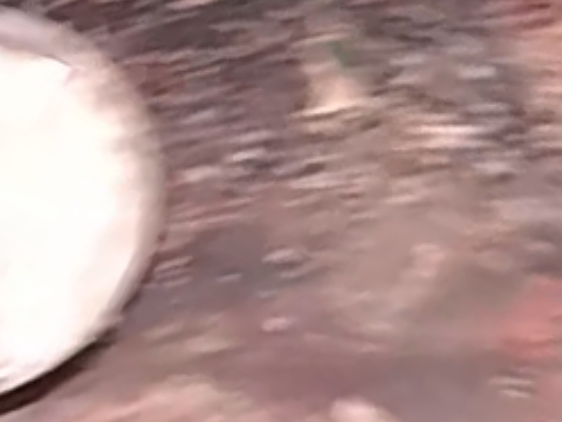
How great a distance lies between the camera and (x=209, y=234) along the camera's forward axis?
0.385 metres

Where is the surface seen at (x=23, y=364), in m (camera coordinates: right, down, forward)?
(-0.074, 0.044, 0.360)

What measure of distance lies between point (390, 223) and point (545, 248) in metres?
0.046

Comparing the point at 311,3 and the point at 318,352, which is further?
the point at 311,3

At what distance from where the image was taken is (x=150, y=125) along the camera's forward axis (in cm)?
39.6

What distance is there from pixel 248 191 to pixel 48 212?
62 millimetres

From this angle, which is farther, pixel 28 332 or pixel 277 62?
pixel 277 62

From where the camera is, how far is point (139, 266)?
0.373 meters

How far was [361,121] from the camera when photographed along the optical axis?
1.321ft

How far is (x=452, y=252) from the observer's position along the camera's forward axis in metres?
0.386

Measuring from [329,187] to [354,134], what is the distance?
0.79 inches

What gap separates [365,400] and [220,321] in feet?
0.155

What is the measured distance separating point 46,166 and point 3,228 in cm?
2.5

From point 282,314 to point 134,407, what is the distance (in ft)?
0.168

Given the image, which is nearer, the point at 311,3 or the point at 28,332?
the point at 28,332

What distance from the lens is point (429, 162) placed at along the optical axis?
0.397 meters

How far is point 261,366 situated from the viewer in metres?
0.369

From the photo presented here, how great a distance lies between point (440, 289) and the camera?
0.381 meters

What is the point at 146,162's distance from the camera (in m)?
0.389

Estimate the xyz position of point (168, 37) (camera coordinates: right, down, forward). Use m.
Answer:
(-0.037, -0.057, 0.413)

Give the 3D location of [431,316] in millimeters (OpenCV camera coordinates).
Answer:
(44, 31, 378)
